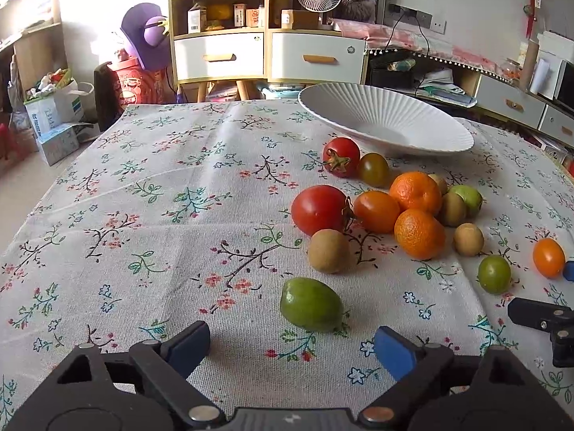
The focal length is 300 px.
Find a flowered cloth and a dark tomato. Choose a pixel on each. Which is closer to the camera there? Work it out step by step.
Flowered cloth: at (167, 227), depth ~ 20.6 cm
Dark tomato: at (341, 153), depth ~ 24.1 cm
Comparison: 20.6 < 24.1
Answer: flowered cloth
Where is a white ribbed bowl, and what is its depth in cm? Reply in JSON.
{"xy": [392, 123], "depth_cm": 33.9}
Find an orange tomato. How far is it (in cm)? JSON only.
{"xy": [376, 210], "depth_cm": 19.8}
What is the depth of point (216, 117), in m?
0.350
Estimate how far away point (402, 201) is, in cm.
20.3
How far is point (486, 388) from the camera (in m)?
0.060
